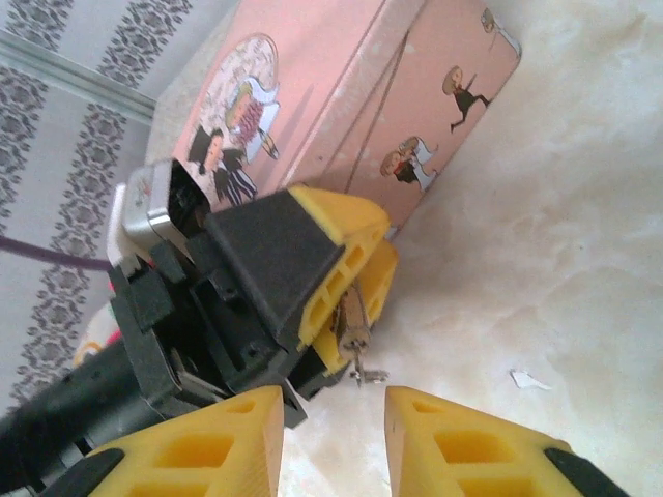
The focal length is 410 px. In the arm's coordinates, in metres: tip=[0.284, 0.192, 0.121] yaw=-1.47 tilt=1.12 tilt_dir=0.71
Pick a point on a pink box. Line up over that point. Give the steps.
Pink box: pixel (311, 84)
Spot straight below the gripper: (545, 408)
Gap right in the image ≈ -0.040 m
Gap up in the image ≈ 0.140 m
Image right, in the arm's axes = (cos(yaw), sin(yaw)) = (cos(-1.47), sin(-1.47)) = (0.101, -0.995)
Image up, in the arm's axes = (-sin(yaw), cos(yaw)) = (0.995, 0.101)
Move = gap right × image right + gap up × image up = -0.040 × (0.101, -0.995) + 0.140 × (0.995, 0.101) = (0.135, 0.054) m
New position = tip + move = (0.284, 0.192) + (0.135, 0.054) = (0.419, 0.246) m
Distance to move = √(0.135² + 0.054²) = 0.145 m
Already lined up (within 0.02 m)? 0.145 ≥ 0.02, so no
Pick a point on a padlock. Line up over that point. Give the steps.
Padlock: pixel (350, 309)
Spot straight below the gripper: (545, 408)
Gap right in the image ≈ -0.039 m
Gap up in the image ≈ 0.038 m
Image right, in the arm's axes = (cos(yaw), sin(yaw)) = (cos(-1.47), sin(-1.47)) = (0.101, -0.995)
Image up, in the arm's axes = (-sin(yaw), cos(yaw)) = (0.995, 0.101)
Move = gap right × image right + gap up × image up = -0.039 × (0.101, -0.995) + 0.038 × (0.995, 0.101) = (0.034, 0.043) m
New position = tip + move = (0.284, 0.192) + (0.034, 0.043) = (0.318, 0.235) m
Distance to move = √(0.034² + 0.043²) = 0.055 m
Already lined up (within 0.02 m)? 0.055 ≥ 0.02, so no
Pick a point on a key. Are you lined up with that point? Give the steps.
Key: pixel (357, 355)
Spot straight below the gripper: (545, 408)
Gap right in the image ≈ -0.045 m
Gap up in the image ≈ 0.021 m
Image right, in the arm's axes = (cos(yaw), sin(yaw)) = (cos(-1.47), sin(-1.47)) = (0.101, -0.995)
Image up, in the arm's axes = (-sin(yaw), cos(yaw)) = (0.995, 0.101)
Move = gap right × image right + gap up × image up = -0.045 × (0.101, -0.995) + 0.021 × (0.995, 0.101) = (0.016, 0.047) m
New position = tip + move = (0.284, 0.192) + (0.016, 0.047) = (0.300, 0.239) m
Distance to move = √(0.016² + 0.047²) = 0.050 m
Lined up (within 0.02 m)? 0.050 ≥ 0.02, so no
